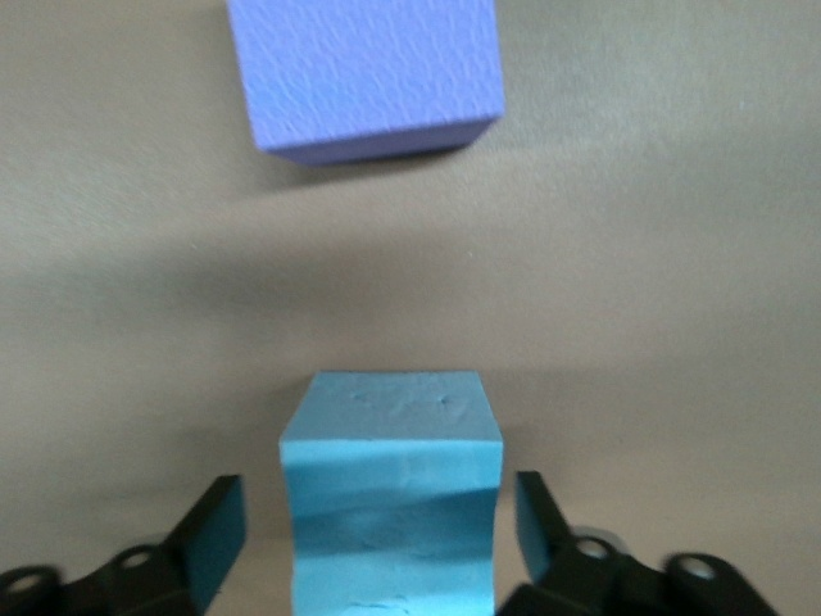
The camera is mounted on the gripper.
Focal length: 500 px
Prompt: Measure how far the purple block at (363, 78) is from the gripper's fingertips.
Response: 4.9 inches

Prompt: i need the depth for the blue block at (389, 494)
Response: 5.3 inches

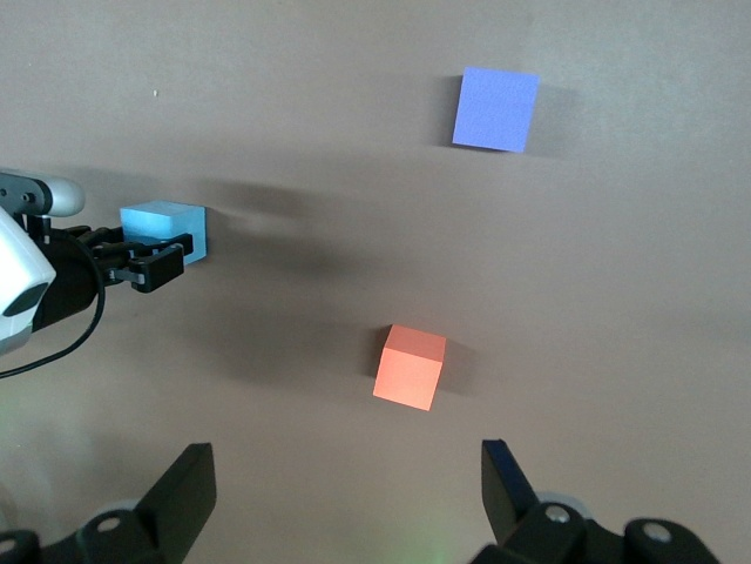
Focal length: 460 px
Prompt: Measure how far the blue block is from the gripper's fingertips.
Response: 14.9 inches

